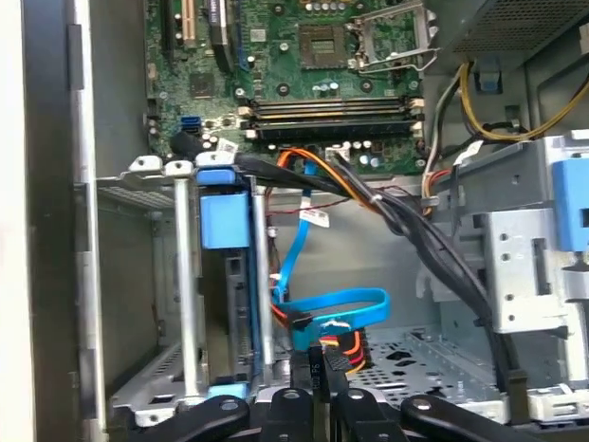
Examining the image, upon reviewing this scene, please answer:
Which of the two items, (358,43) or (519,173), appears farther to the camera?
(358,43)

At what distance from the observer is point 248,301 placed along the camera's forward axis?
7.51 inches

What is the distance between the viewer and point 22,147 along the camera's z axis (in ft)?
0.547

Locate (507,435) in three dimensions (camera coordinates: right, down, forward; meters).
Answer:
(0.053, 0.054, 0.092)

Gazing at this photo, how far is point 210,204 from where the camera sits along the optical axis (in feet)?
0.609

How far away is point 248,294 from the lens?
19.1 cm

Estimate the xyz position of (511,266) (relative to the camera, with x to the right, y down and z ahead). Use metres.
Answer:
(0.109, 0.023, 0.186)

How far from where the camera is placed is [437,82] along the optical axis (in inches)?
13.88

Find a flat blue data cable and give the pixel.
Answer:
(371, 314)

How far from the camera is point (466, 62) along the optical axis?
0.334 m

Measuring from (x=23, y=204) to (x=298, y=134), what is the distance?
0.208 metres

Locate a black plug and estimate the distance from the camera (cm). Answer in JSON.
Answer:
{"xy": [318, 363], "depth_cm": 15.6}

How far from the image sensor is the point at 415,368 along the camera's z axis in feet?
0.856

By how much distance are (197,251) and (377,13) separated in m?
0.279

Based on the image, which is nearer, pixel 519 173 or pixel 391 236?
pixel 519 173

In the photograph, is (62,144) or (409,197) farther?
(409,197)

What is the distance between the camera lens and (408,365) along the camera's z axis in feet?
0.883

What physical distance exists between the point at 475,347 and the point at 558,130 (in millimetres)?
187
